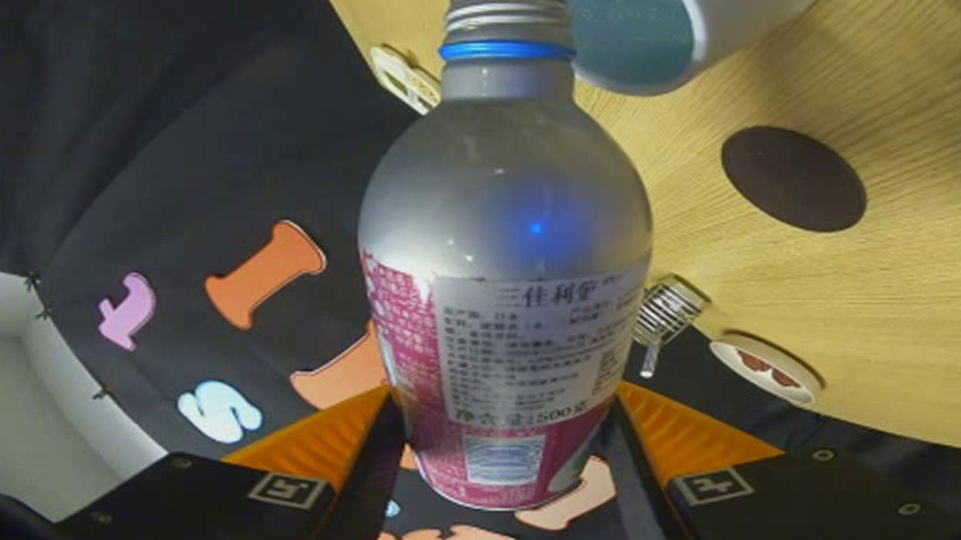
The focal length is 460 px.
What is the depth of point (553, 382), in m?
0.09
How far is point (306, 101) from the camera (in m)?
0.61
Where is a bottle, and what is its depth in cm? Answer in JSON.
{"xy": [504, 226], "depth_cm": 7.7}
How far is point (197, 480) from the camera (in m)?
0.07
